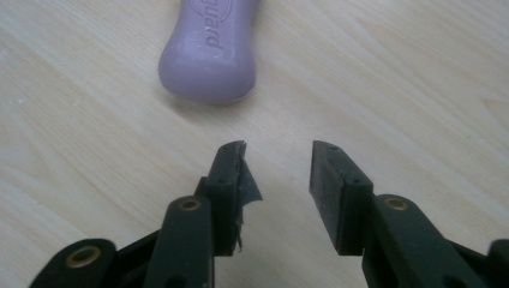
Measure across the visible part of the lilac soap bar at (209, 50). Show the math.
True size: about 4.3 cm
Endpoints: (164, 48), (250, 52)
Apparent size = sqrt((250 - 164)^2 + (52 - 48)^2) = 86 px
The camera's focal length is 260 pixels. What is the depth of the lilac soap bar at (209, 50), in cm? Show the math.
Depth = focal length * true size / apparent size = 260 * 4.3 / 86 = 13.0 cm
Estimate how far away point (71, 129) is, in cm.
14.6
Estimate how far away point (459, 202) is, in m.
0.153
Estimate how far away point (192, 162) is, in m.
0.147
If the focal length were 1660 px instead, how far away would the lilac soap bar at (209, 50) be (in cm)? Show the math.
Depth = focal length * true size / apparent size = 1660 * 4.3 / 86 = 83.0 cm
